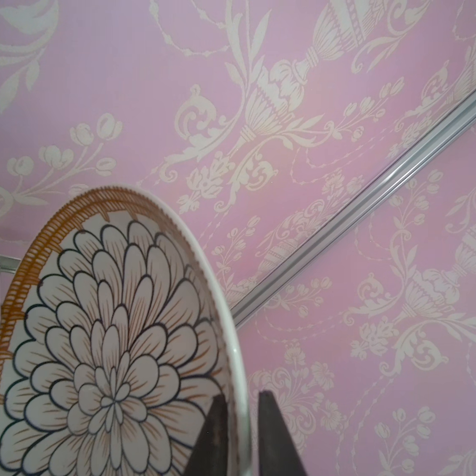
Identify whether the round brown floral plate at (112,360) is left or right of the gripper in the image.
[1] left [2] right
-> [1]
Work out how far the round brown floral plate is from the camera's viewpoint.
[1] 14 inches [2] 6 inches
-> [2]
